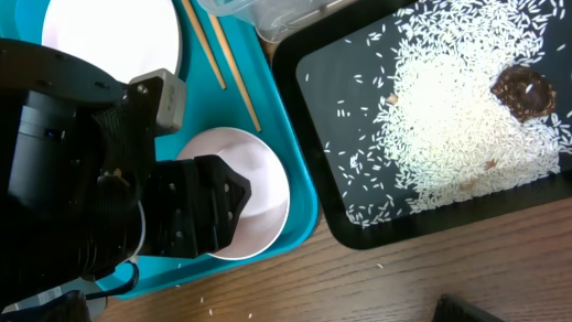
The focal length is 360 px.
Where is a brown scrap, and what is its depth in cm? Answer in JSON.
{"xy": [524, 88], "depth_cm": 26.6}
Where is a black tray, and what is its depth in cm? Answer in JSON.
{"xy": [320, 115], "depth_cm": 32.7}
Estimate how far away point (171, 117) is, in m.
0.255
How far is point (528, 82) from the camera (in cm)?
26.5
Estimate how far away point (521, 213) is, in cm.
28.0
